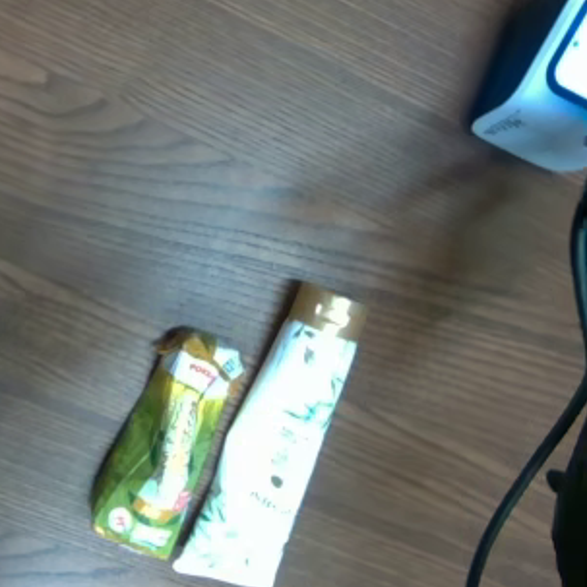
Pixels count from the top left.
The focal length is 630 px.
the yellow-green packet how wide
2.1 inches

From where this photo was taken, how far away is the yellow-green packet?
14.9 inches

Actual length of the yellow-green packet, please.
5.4 inches

